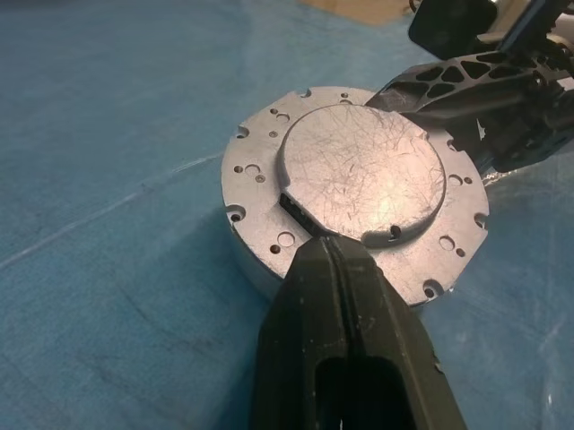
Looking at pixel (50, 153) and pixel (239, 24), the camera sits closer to pixel (50, 153).
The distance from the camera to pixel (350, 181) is 115 millimeters.
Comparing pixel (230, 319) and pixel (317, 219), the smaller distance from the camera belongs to pixel (317, 219).
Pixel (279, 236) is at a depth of 109 millimeters.
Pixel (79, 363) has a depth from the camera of 109 millimeters.
